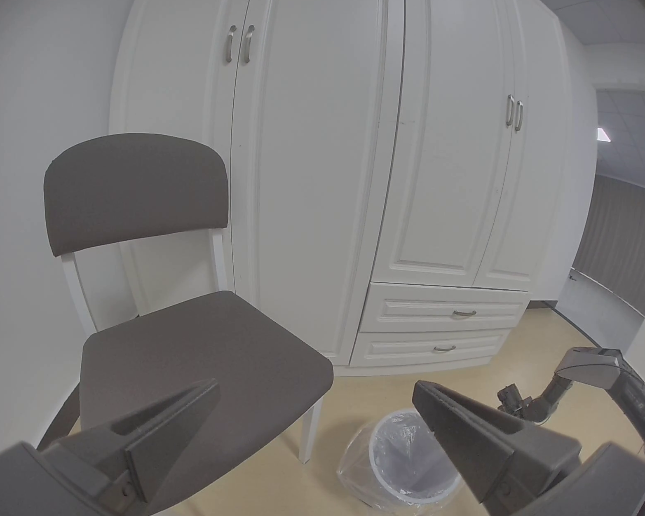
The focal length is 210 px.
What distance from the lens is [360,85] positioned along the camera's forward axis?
0.44m

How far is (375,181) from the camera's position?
53.0 cm

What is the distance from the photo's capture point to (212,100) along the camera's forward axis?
0.42 meters

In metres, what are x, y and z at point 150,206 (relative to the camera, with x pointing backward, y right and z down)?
(-0.342, -0.335, -0.109)

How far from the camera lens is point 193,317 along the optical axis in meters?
0.39

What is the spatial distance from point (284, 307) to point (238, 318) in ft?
0.78

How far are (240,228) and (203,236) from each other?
10.9 cm

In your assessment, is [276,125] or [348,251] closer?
[276,125]

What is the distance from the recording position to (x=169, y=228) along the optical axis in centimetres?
38.7

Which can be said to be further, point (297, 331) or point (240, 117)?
point (297, 331)

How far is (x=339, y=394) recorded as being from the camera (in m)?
0.71

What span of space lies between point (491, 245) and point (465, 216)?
168 millimetres

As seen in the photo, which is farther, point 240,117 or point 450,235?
point 450,235

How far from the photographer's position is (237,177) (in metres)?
0.50

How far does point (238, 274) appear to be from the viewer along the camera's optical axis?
1.932 ft

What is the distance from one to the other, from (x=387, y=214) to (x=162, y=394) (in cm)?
61.0

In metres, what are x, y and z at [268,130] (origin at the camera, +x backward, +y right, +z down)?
(-0.466, -0.126, -0.307)

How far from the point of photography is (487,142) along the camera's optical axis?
503 millimetres

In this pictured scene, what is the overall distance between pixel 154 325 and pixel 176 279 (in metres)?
0.26

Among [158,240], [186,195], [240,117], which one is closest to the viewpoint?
[186,195]

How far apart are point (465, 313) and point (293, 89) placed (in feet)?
2.90

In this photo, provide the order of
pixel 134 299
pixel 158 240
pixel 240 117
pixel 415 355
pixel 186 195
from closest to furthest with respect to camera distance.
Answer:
pixel 186 195 < pixel 240 117 < pixel 158 240 < pixel 134 299 < pixel 415 355

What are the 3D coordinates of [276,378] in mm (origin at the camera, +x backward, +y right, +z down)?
(-284, -68, 178)
